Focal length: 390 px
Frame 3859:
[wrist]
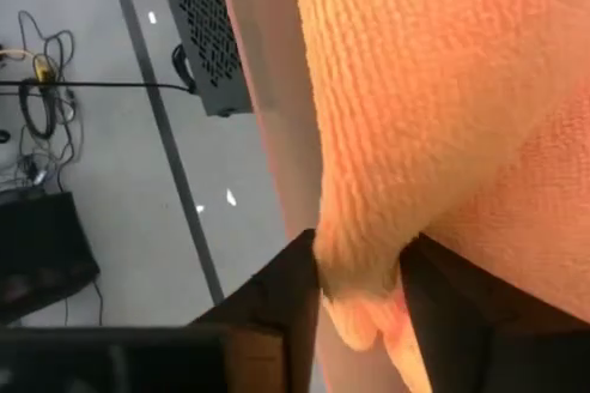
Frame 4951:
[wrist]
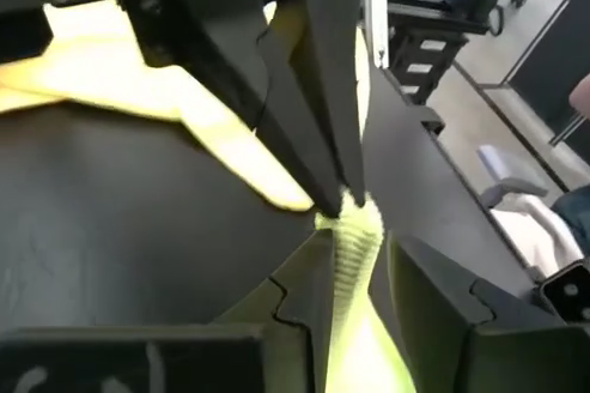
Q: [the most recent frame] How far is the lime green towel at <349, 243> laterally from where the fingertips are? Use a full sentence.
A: For the fingers to line up with the lime green towel at <349, 243>, the hand should shift 0.3 centimetres to the left.
